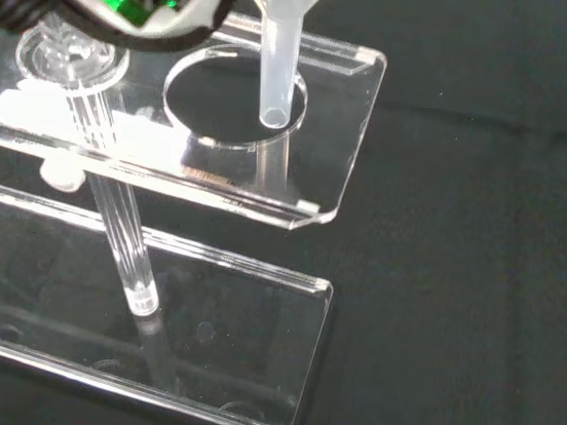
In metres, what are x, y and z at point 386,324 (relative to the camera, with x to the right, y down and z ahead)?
(0.060, 0.066, 0.363)

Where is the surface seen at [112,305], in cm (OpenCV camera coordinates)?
(-9.7, 5.3, 36.0)

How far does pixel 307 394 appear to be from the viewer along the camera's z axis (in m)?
0.336

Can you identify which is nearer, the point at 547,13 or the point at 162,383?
the point at 162,383

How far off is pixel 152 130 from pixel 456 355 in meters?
0.238

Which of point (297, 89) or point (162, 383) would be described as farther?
point (162, 383)

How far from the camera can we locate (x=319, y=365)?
0.346 meters

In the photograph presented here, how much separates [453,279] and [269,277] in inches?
4.46

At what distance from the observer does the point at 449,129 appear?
45.9 centimetres

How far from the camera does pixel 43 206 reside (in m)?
0.396

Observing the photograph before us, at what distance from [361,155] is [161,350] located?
0.628 feet

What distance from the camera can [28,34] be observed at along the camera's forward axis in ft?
0.698

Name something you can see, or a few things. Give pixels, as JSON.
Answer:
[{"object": "stem", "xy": [280, 68]}]

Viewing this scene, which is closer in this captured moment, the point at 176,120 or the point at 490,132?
the point at 176,120

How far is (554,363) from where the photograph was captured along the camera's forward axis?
1.164 ft

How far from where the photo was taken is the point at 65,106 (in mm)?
197

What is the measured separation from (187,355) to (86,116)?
185 millimetres

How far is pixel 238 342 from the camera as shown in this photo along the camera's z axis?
35.1cm
